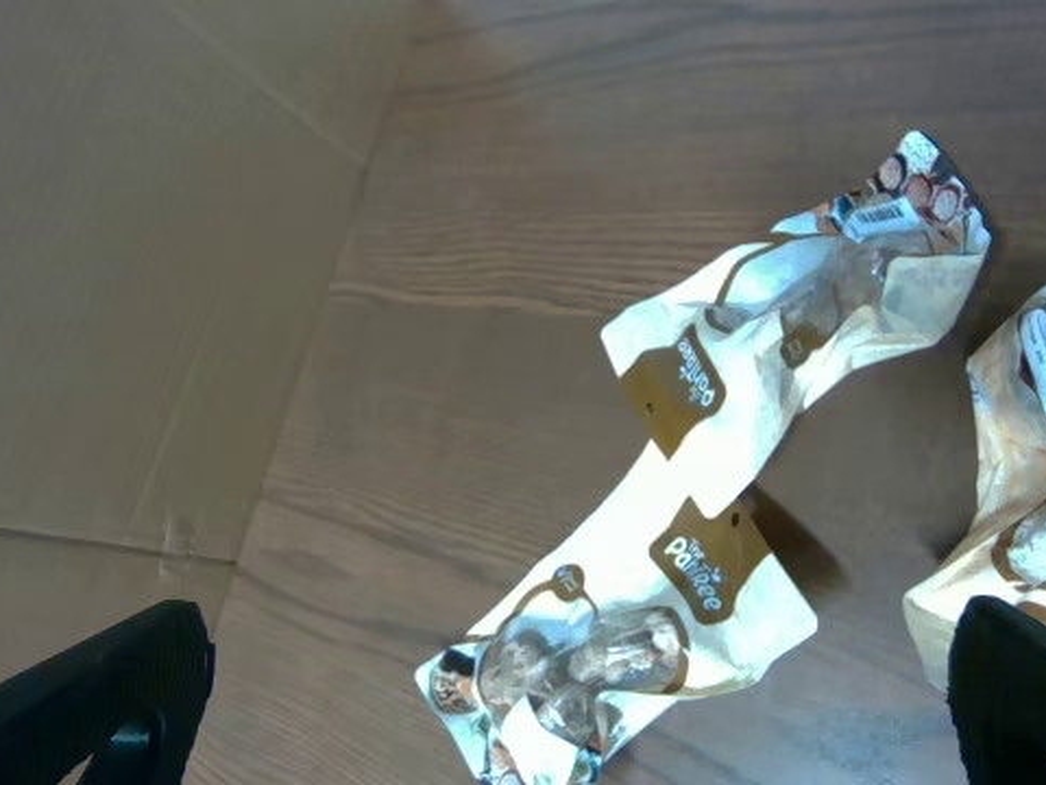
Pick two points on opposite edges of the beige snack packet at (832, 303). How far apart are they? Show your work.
Real size ≈ 21.0 cm
Endpoints: (647, 427), (976, 208)
Apparent size = sqrt((976 - 647)^2 + (427 - 208)^2) = 395 px
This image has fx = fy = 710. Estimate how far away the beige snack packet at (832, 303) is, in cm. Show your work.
Distance = focal length * real size / apparent size = 710 * 21.0 / 395 = 37.7 cm
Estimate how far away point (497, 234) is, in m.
0.572
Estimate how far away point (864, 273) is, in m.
0.367
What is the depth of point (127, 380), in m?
0.524
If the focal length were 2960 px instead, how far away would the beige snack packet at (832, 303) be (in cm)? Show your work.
Distance = focal length * real size / apparent size = 2960 * 21.0 / 395 = 157.4 cm
